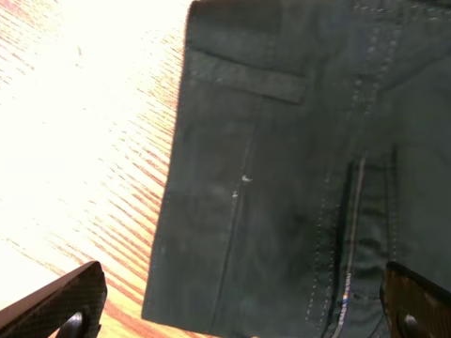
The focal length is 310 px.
fingertips → the black fabric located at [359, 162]: 11.3 cm
